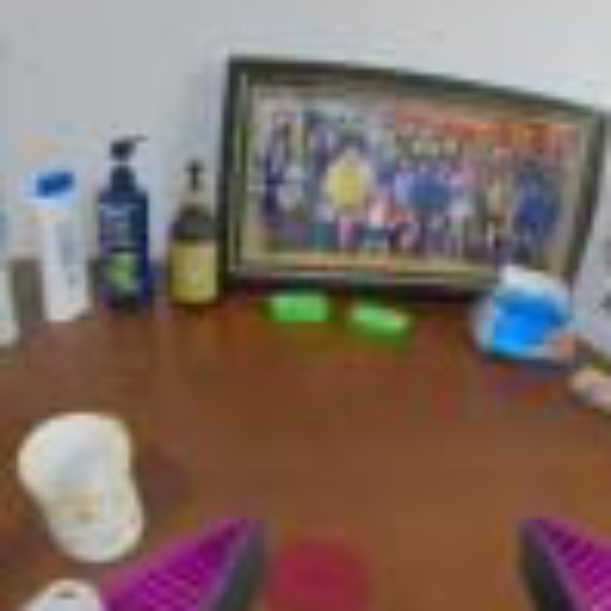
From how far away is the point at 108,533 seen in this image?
375mm

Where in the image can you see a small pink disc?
[317,583]

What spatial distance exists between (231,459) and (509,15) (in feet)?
2.461

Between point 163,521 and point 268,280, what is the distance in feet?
1.453

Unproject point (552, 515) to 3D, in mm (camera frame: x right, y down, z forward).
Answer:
(233, 205, 454)

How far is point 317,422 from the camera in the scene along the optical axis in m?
0.571

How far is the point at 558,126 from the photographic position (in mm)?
757

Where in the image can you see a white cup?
(89, 484)

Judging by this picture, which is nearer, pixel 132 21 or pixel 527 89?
pixel 132 21

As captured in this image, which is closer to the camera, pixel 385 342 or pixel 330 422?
pixel 330 422

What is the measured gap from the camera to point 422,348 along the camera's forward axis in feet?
2.337

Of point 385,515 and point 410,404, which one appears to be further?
point 410,404

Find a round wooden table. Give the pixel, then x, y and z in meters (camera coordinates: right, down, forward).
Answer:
(416, 465), at (0.108, 0.161, 0.516)

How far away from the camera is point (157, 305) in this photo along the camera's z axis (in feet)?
2.513

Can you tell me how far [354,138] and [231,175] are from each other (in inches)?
7.38

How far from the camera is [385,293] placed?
32.85 inches

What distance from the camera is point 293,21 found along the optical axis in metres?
0.728

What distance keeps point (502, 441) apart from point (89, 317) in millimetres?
568

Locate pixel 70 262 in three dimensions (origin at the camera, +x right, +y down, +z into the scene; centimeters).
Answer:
(-32.4, -5.9, 68.8)

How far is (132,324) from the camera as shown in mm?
721
